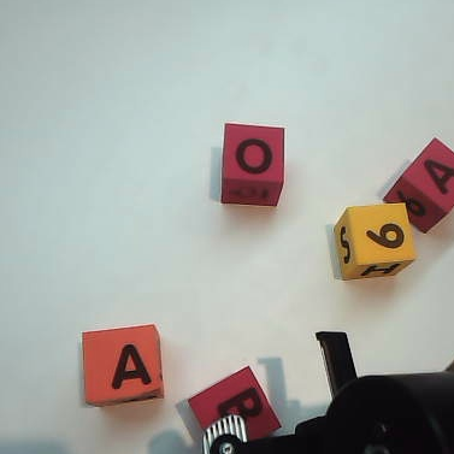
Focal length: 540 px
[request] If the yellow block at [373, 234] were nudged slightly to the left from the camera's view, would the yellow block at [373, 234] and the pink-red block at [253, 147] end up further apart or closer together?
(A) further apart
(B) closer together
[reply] (B) closer together
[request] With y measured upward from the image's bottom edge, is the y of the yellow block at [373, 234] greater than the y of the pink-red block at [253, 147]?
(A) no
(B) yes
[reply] (A) no
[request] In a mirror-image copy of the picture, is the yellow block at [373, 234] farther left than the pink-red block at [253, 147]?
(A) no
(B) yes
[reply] (B) yes
